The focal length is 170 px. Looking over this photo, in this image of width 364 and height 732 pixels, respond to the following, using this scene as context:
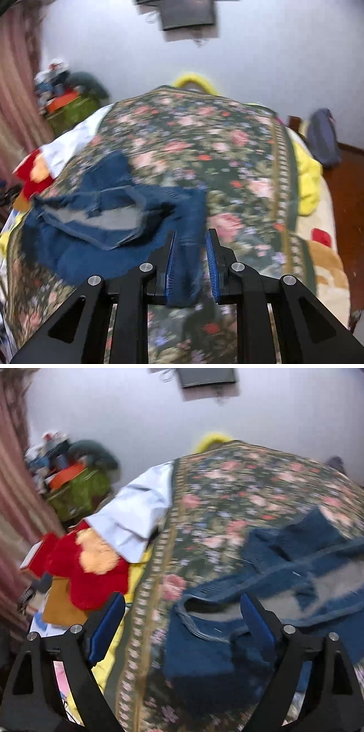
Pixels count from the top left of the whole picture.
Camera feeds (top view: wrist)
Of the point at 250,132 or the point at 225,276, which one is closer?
the point at 225,276

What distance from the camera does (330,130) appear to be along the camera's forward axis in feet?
2.972

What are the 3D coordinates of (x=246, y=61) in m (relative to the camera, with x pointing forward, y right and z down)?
(0.983, 0.458, -0.905)

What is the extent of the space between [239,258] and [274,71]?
1.343 m

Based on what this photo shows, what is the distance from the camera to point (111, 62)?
1210mm

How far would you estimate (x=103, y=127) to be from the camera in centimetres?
62.5

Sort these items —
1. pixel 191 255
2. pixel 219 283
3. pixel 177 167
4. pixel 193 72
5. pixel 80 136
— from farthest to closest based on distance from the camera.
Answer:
pixel 193 72 → pixel 80 136 → pixel 177 167 → pixel 191 255 → pixel 219 283

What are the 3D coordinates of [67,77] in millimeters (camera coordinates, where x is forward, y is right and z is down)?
(1093, -1065, -960)

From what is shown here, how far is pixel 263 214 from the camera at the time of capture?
26.2 centimetres

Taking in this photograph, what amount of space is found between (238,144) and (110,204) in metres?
0.328

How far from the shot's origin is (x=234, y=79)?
1.130m

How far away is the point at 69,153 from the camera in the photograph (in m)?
0.598

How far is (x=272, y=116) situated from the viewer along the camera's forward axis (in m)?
0.518

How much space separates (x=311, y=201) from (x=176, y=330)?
35.6 centimetres

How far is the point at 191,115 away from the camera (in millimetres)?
582

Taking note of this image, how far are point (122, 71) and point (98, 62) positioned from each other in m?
0.308

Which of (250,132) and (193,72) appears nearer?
(250,132)
